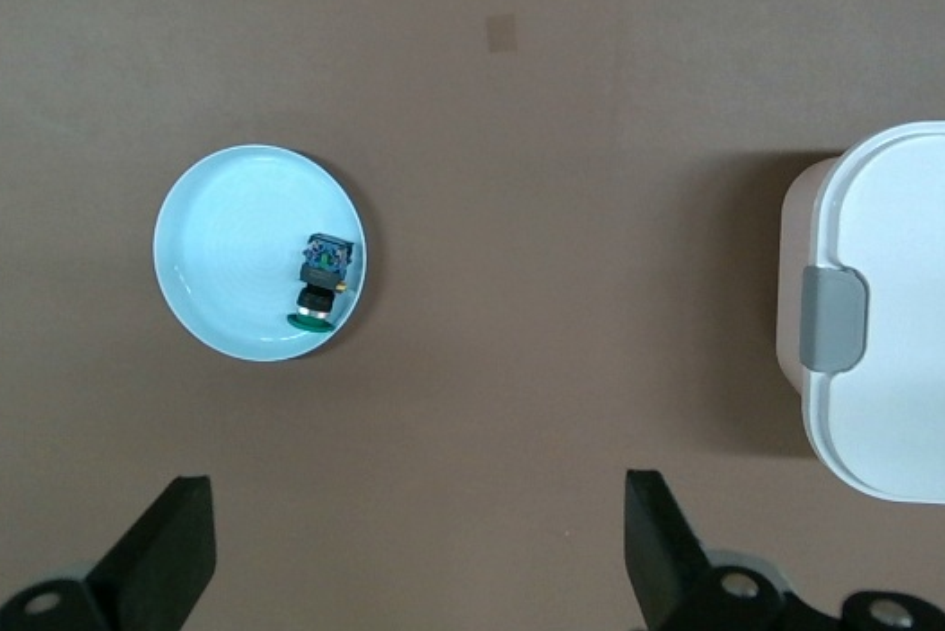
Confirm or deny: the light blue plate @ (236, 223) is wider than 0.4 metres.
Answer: no
